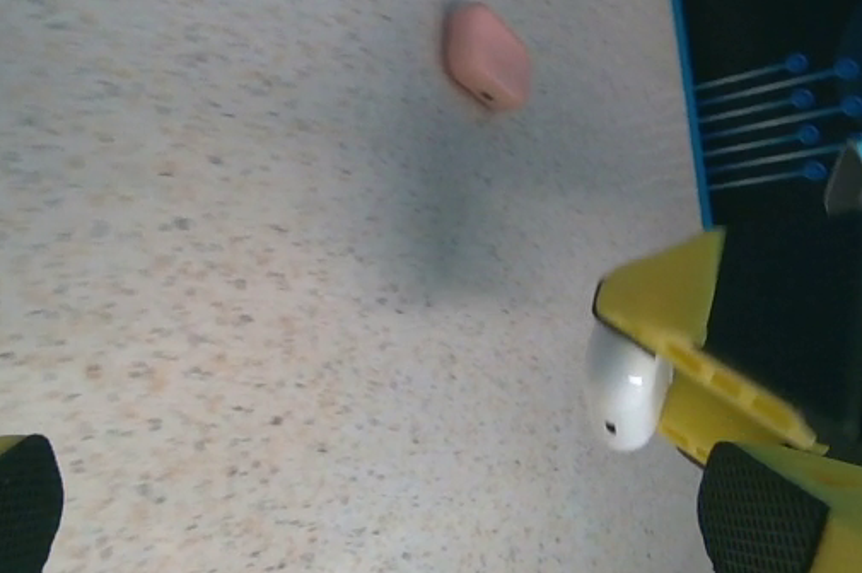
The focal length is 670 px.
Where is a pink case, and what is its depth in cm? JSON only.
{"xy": [487, 55], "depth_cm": 33.1}
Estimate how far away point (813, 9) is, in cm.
64.6
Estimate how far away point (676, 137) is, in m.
0.618
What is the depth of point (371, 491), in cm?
25.4
